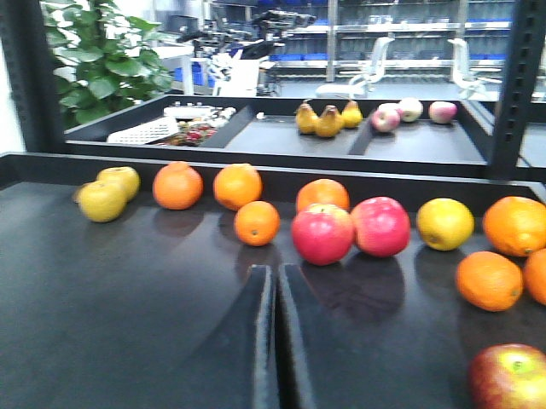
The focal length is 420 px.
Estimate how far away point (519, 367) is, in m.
0.358
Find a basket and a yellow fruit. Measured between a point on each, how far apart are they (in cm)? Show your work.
Basket: pixel (159, 128), depth ~ 133.3 cm
Yellow fruit: pixel (444, 219), depth ~ 65.9 cm
Difference in the image plane ~ 66.3 cm
Depth difference = 133.3 - 65.9 = 67.4 cm
Total distance = sqrt(difference in the image plane**2 + depth difference**2) = sqrt(66.3**2 + 67.4**2) = 94.5 cm
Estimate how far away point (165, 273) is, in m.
0.650
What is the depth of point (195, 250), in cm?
71.3
